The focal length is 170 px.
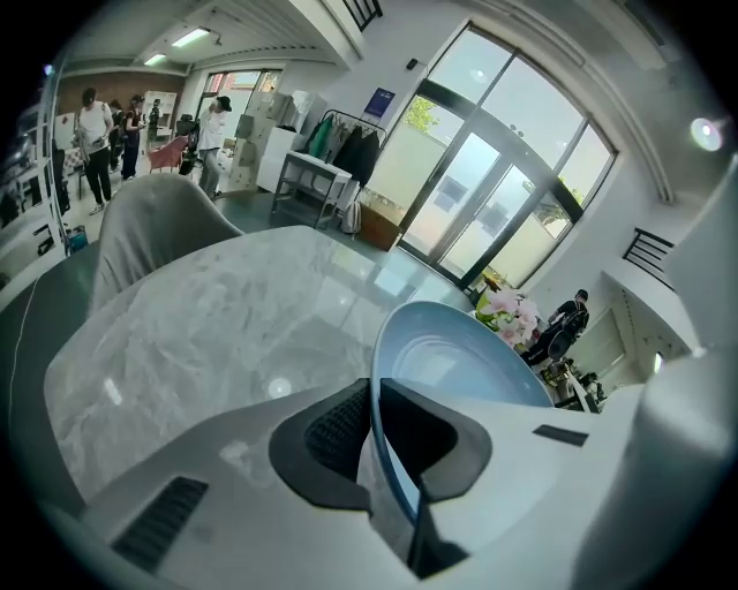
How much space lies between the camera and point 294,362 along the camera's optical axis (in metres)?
0.195

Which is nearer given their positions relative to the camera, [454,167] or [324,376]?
[324,376]

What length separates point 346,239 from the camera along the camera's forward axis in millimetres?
2261

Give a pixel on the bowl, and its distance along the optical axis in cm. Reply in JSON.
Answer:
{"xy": [456, 369], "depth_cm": 14.2}

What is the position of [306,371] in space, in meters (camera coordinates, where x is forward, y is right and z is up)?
(0.195, -0.081, -0.093)

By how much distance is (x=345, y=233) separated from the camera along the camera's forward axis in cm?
237.0

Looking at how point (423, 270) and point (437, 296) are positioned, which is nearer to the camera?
point (437, 296)

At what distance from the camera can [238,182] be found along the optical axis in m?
2.302

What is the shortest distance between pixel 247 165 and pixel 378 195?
2.305 metres

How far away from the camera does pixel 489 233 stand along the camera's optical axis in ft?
8.413

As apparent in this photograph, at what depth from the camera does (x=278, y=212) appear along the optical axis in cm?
198.8

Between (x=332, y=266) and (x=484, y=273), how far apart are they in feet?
10.953

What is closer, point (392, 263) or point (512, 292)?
point (512, 292)

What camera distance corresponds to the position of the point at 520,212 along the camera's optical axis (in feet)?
7.304

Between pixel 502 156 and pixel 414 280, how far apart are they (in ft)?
8.222

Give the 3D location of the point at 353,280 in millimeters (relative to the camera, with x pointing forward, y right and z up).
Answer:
(382, -43, 33)

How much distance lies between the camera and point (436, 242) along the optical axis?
2.871 m

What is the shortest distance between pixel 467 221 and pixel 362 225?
1743 millimetres
